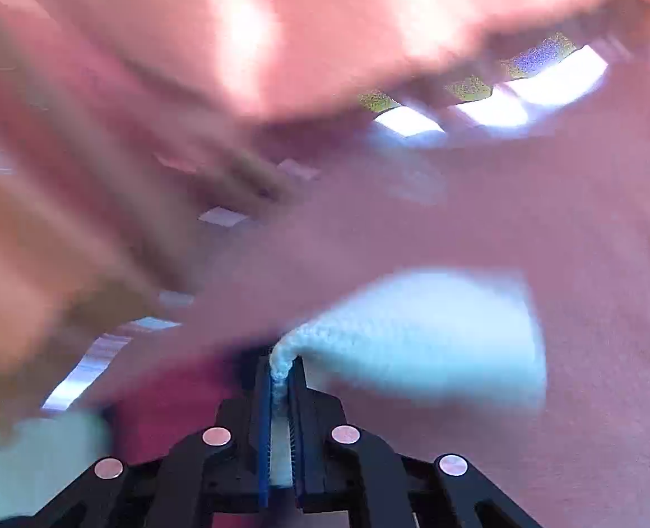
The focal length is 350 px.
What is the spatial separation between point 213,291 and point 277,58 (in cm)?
23.6

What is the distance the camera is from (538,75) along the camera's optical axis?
275mm

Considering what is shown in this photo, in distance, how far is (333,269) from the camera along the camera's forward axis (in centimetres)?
27.7

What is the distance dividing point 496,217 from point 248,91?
23.7 centimetres

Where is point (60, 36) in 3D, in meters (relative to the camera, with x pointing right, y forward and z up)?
(-0.202, 0.169, 0.191)

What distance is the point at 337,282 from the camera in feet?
0.866

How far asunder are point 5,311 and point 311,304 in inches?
13.49

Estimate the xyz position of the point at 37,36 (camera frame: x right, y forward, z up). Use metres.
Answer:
(-0.220, 0.157, 0.191)

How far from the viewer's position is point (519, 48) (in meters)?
0.256

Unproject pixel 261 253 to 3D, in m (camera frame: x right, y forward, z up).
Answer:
(-0.062, 0.338, 0.010)

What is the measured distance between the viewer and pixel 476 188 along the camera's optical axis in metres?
0.260

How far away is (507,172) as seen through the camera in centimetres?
25.3

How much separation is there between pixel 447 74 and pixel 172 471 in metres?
0.354

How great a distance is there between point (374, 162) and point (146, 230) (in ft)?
0.776

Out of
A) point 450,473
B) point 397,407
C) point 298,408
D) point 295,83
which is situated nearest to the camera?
point 450,473

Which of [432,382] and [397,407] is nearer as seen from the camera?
[432,382]

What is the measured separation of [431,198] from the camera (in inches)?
10.91

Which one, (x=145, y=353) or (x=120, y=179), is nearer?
(x=120, y=179)

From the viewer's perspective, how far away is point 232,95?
28.2cm

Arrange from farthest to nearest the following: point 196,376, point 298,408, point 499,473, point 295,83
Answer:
point 295,83 > point 196,376 > point 499,473 > point 298,408

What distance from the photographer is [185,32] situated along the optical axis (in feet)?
0.736

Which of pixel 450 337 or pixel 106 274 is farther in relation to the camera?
pixel 106 274

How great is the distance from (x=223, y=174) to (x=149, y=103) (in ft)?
0.330
